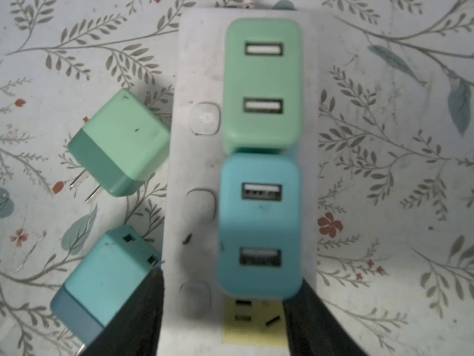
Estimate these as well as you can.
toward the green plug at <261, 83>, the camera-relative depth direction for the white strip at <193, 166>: closer
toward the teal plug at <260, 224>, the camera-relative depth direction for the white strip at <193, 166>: closer
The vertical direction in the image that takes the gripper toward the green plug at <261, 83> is up.
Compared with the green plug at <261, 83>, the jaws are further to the left in the image.
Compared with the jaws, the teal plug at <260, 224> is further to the right in the image.
